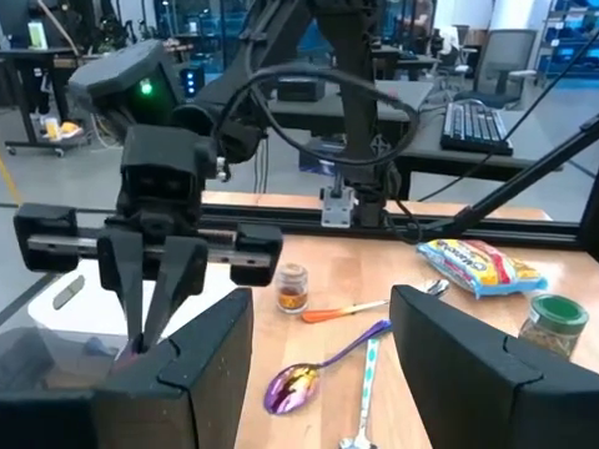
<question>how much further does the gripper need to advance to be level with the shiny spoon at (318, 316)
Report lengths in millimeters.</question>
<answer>348 millimeters</answer>
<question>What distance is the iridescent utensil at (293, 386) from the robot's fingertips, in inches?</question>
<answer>13 inches</answer>
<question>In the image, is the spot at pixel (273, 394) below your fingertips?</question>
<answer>yes</answer>
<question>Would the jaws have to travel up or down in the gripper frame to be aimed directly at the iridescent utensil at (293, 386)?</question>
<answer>down</answer>
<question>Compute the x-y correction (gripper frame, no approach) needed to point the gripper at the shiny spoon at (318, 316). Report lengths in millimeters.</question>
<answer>right 36 millimeters; down 224 millimeters</answer>
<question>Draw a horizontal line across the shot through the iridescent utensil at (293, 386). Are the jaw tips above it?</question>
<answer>yes</answer>
